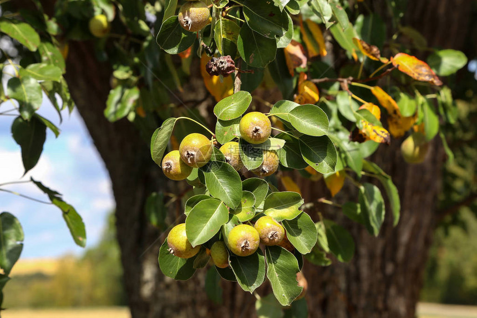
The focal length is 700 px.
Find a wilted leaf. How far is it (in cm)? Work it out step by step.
Pixel: (415, 68)
Edge pixels: (392, 57), (441, 82)
Size in the image = √((441 − 392)² + (82 − 57)²) = 55 px
Real size ≈ 5.9 cm
Distance from the camera = focal length × real size / size in the image = 700 × 5.9 / 55 = 75.1 cm
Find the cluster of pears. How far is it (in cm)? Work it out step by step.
Pixel: (232, 242)
Edge pixels: (168, 249), (285, 235)
Size in the image = √((285 − 168)² + (249 − 235)²) = 118 px
Real size ≈ 9.1 cm
Distance from the camera = focal length × real size / size in the image = 700 × 9.1 / 118 = 54.0 cm
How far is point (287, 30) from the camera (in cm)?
59.9
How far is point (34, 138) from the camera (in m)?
0.804
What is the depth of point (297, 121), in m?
0.573
